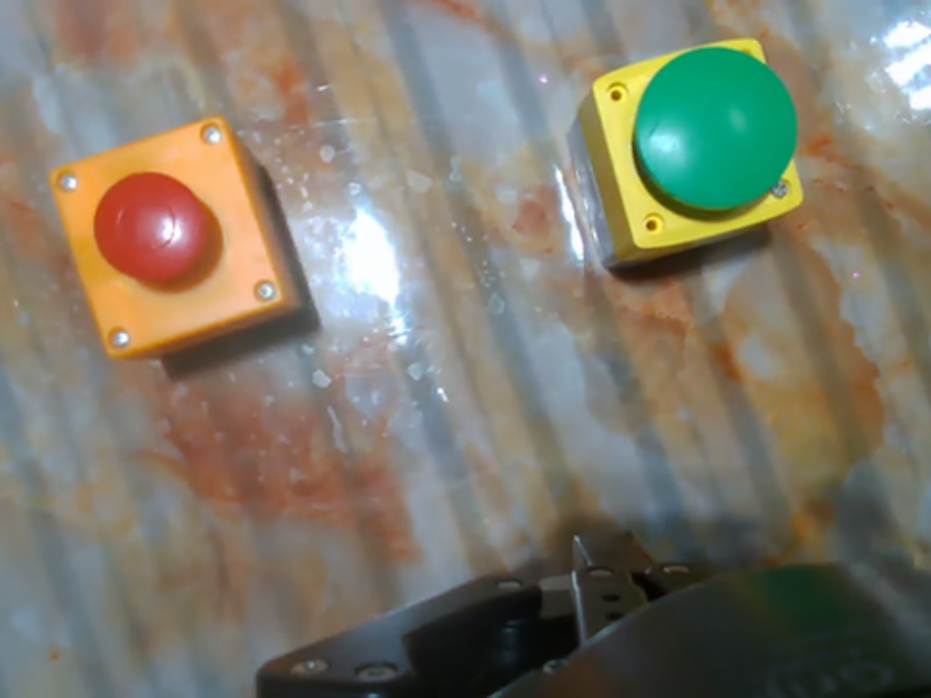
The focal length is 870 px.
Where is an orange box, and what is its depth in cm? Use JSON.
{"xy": [158, 318], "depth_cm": 34.2}
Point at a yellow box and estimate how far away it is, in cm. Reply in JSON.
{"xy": [656, 229], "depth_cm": 34.9}
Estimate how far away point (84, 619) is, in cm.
40.0
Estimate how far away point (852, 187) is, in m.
0.416
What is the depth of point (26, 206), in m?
0.406
